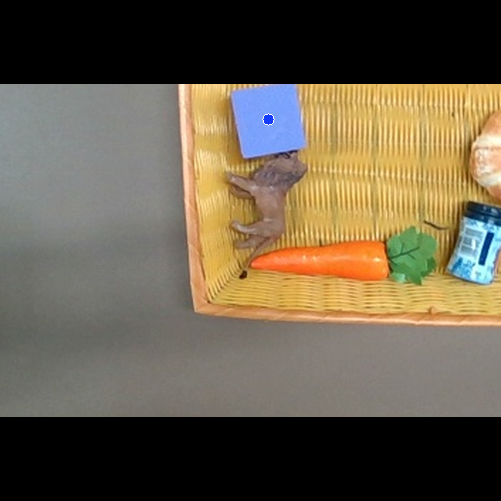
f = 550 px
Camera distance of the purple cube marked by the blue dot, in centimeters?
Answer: 49.7 centimeters
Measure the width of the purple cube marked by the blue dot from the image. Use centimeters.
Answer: 6.2 centimeters
